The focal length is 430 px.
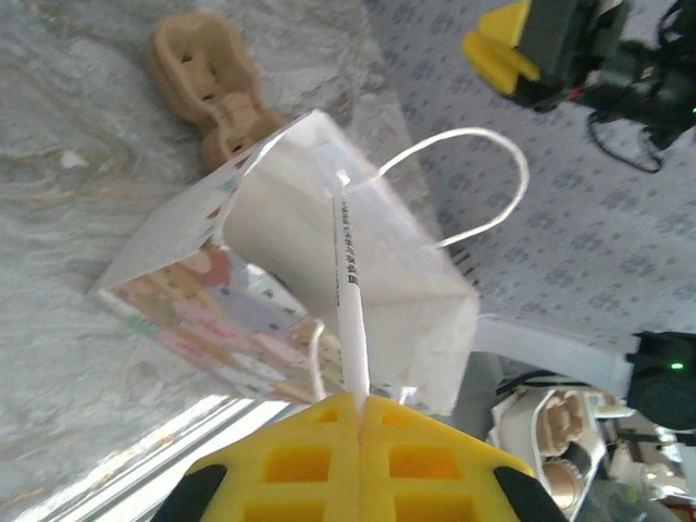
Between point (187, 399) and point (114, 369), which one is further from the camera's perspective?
point (187, 399)

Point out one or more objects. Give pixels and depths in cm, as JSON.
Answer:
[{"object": "straw", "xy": [348, 283], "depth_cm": 12.2}, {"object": "bag", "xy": [283, 239], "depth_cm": 41.0}]

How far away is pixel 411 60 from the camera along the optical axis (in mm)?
852

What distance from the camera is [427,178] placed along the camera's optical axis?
910 millimetres

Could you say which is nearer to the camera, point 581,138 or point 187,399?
point 187,399

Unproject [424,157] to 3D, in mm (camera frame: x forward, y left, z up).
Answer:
(900, -150, 221)

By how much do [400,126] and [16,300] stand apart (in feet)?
2.142

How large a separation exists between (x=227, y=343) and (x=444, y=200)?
2.201 feet

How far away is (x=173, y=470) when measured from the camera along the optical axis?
418 mm

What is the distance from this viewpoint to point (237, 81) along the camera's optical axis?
485mm

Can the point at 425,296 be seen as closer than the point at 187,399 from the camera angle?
Yes

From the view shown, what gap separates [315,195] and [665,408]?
0.406 metres

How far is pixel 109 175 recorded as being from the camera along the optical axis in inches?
16.72

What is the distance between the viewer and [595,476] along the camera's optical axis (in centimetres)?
117.8

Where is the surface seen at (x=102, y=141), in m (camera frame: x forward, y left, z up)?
(0.425, 0.252, 0.120)

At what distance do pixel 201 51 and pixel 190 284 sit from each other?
0.340m

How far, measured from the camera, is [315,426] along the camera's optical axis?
2.98 inches

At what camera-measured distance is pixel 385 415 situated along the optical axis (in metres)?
0.080
